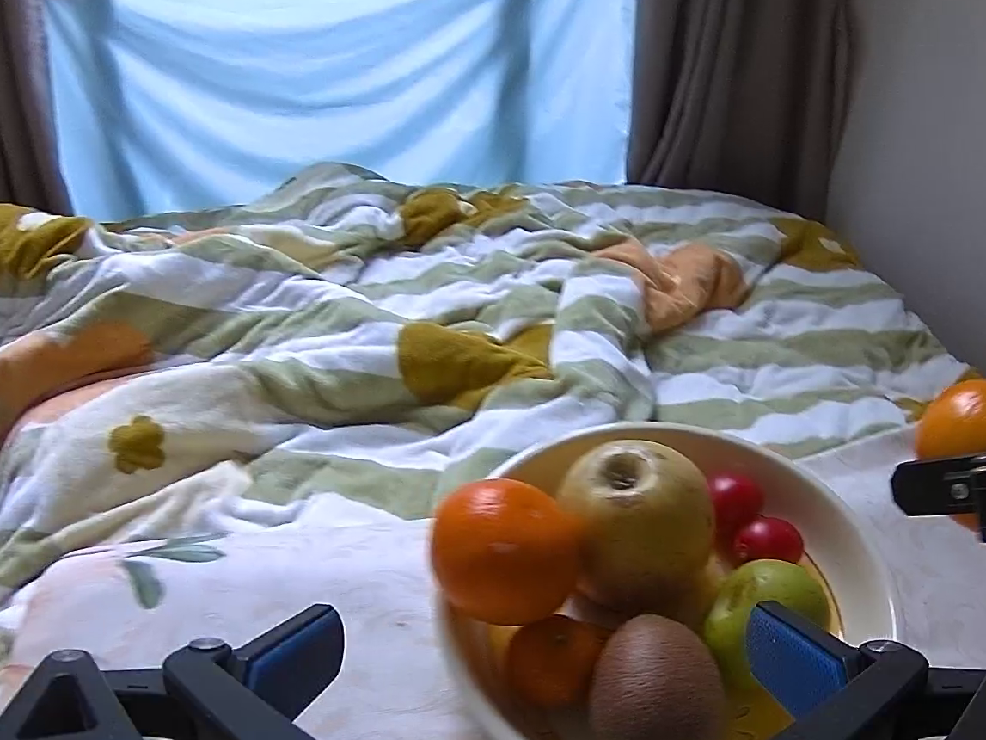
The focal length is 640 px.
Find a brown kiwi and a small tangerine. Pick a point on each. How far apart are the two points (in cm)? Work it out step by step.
Brown kiwi: pixel (656, 694), depth ≈ 20.2 cm
Small tangerine: pixel (553, 660), depth ≈ 22.6 cm
Difference across the image ≈ 3.4 cm
Depth difference = 22.6 − 20.2 = 2.4 cm
Distance = √(difference across the image² + depth difference²) = √(3.4² + 2.4²) = 4.2 cm
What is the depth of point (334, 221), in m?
0.957
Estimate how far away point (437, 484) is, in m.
0.568
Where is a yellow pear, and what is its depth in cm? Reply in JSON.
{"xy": [639, 522], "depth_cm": 24.4}
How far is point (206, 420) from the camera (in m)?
0.596
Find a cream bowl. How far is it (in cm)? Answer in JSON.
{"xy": [858, 544], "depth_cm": 27.2}
